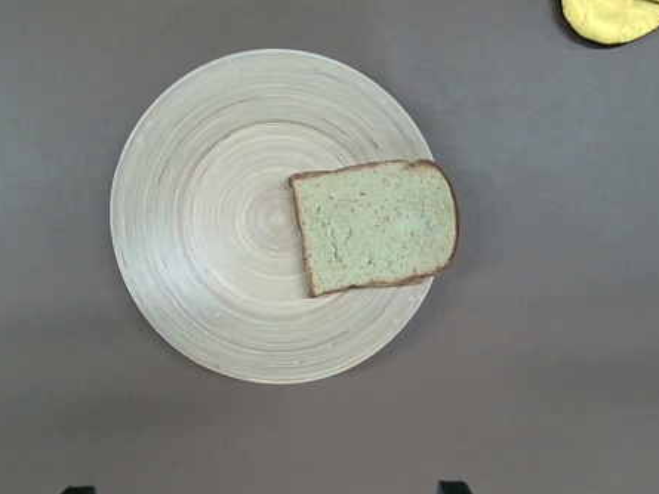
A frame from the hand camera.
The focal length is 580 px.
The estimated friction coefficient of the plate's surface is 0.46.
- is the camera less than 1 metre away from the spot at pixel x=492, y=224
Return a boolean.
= true
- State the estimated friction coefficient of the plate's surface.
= 0.46
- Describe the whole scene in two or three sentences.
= Seen from above, a round, pale plate with a swirling ringed pattern sits on a grey-brown surface. A slice of bread with a brown crust lies on its right side, slightly overhanging the rim. Part of a yellow object with a dark edge shows in the top right corner, and small dark shapes poke in at the bottom edge.
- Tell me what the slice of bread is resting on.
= The round plate
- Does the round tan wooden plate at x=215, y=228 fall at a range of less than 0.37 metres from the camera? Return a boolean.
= false
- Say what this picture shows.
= A slice of bread lies on a round, pale plate with a ringed pattern, on a plain grey surface.
